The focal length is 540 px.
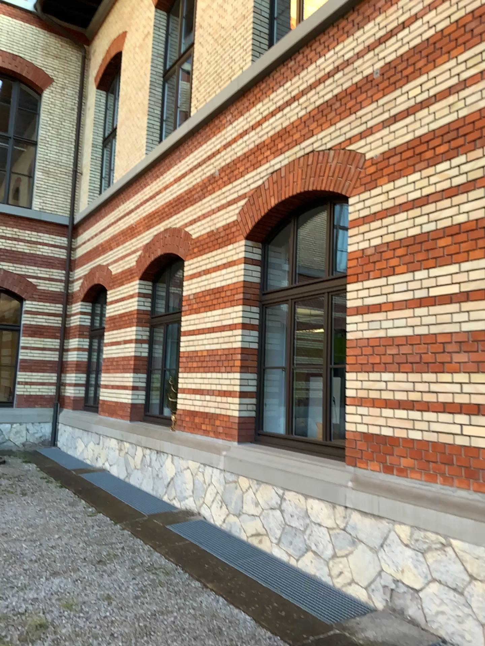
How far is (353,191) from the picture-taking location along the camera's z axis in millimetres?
4746

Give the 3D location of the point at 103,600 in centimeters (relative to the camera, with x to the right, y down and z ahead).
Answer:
(-100, 207, 389)

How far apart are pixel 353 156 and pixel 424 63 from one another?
0.91 m

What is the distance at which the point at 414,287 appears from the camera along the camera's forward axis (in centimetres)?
409

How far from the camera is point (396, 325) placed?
4203mm

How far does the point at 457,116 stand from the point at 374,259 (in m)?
1.23

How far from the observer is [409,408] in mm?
4016

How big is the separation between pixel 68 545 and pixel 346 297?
11.2 feet

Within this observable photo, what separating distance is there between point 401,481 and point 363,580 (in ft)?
2.72

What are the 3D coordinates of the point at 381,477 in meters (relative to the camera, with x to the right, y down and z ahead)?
(1.09, 1.25, 4.16)

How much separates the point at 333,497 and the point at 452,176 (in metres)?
2.68

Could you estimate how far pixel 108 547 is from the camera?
16.3ft

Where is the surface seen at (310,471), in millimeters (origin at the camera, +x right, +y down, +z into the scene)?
(615, 1388, 4770)

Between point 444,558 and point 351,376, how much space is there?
1551mm

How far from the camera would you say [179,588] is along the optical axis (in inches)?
165

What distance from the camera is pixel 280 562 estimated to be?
15.3ft

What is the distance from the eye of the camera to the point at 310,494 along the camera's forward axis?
4.61 meters

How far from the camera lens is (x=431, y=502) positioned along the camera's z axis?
3.76 meters
